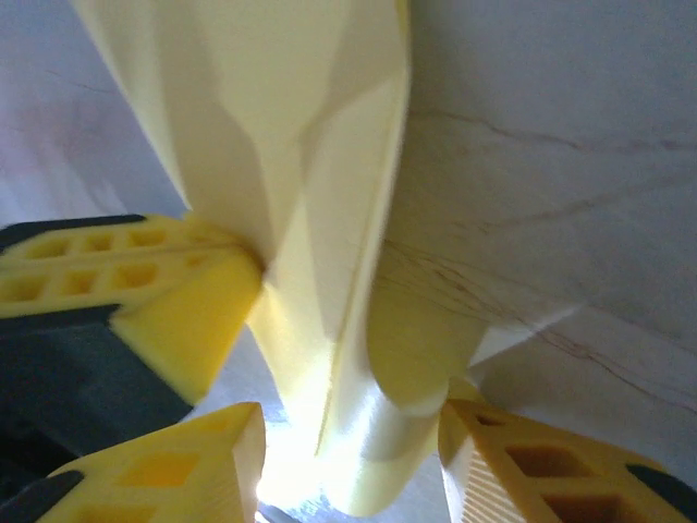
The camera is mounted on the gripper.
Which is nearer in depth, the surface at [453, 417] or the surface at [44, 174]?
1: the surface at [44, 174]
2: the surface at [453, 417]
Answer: 2: the surface at [453, 417]
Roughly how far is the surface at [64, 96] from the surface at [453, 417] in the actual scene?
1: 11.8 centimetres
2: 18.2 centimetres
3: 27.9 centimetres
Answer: 2: 18.2 centimetres
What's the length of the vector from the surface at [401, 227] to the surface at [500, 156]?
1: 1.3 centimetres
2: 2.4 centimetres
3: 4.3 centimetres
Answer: 2: 2.4 centimetres
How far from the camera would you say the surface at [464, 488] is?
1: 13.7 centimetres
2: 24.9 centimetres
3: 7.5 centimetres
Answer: 3: 7.5 centimetres
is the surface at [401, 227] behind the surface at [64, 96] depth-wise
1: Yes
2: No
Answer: 2: No
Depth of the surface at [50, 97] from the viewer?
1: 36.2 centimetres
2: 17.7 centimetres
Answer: 2: 17.7 centimetres
